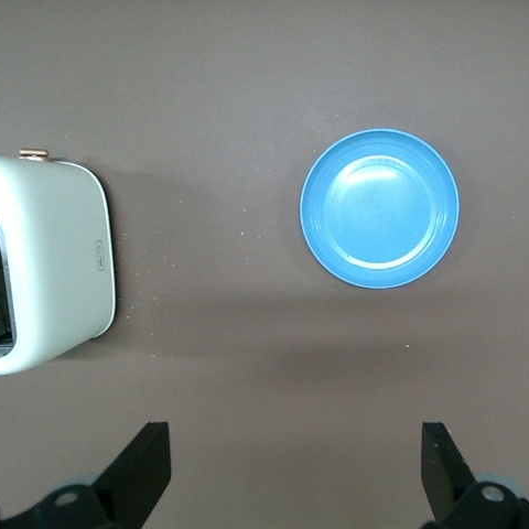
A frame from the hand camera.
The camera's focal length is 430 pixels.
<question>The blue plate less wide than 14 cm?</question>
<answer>nope</answer>
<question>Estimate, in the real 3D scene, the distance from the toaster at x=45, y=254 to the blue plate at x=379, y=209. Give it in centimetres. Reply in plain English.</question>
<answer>Close to 37.7 cm.</answer>
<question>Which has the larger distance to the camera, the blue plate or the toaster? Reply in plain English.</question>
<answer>The blue plate is the farther one.</answer>
